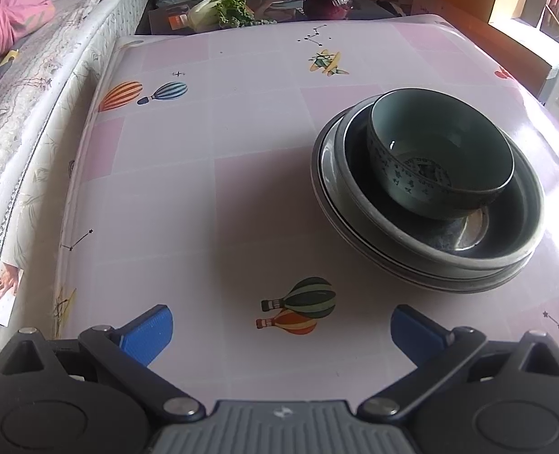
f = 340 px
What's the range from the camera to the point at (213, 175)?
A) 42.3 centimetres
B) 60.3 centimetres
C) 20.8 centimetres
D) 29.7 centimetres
D) 29.7 centimetres
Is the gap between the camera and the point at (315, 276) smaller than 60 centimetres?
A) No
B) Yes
B) Yes
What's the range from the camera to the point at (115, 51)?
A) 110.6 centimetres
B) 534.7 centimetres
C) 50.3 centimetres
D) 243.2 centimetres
C) 50.3 centimetres
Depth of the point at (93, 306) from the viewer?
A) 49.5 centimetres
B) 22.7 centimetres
B) 22.7 centimetres
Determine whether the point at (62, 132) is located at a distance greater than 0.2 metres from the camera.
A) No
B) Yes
B) Yes
